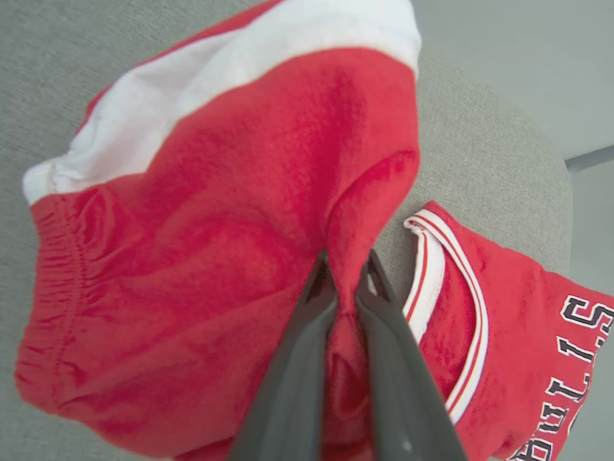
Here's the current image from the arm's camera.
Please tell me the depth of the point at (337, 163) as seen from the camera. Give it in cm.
roughly 8.9 centimeters

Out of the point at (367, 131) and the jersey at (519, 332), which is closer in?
the point at (367, 131)

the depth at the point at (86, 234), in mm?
roughly 126 millimeters

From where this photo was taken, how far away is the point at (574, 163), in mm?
roughly 719 millimeters

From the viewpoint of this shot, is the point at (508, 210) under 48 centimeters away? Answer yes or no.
yes

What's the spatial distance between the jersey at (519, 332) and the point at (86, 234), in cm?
roughly 26.0 centimeters

